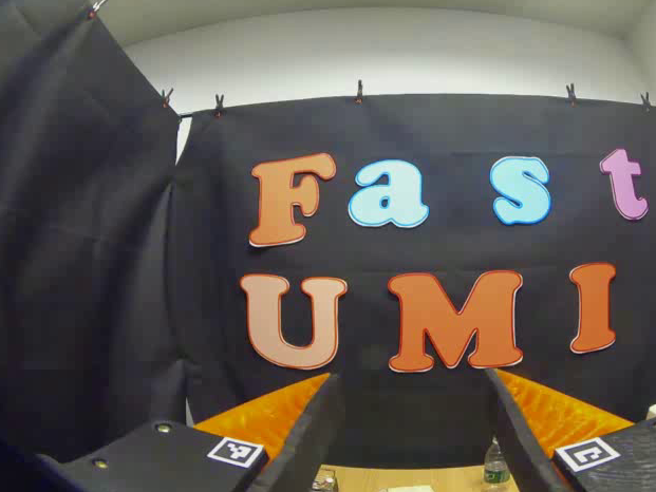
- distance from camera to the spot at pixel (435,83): 1.902 m
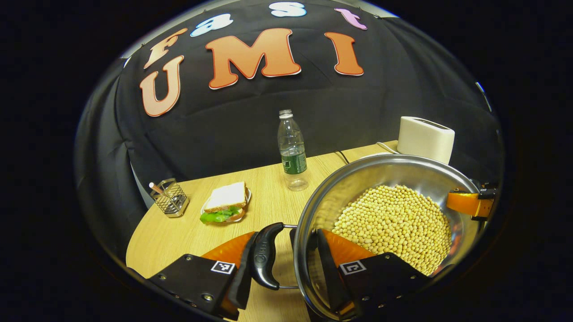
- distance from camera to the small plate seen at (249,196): 0.367 m
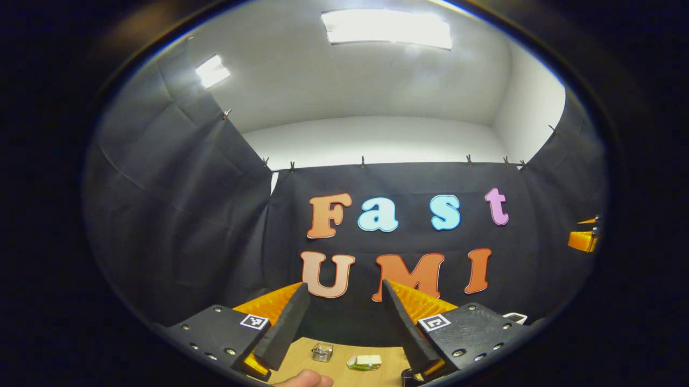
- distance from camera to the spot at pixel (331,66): 0.883 m
